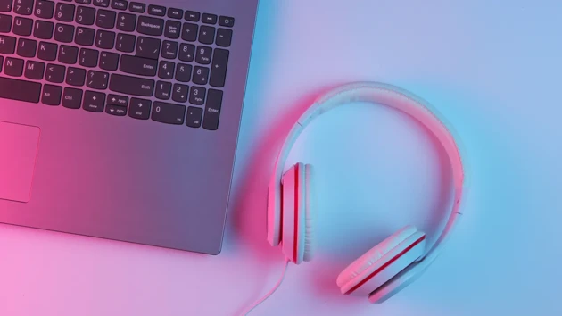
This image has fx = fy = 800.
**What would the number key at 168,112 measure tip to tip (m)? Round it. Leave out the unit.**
0.03

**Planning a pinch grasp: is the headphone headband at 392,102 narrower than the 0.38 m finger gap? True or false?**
True

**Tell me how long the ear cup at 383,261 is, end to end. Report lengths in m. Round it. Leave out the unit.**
0.09

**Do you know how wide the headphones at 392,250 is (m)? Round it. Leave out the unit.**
0.17

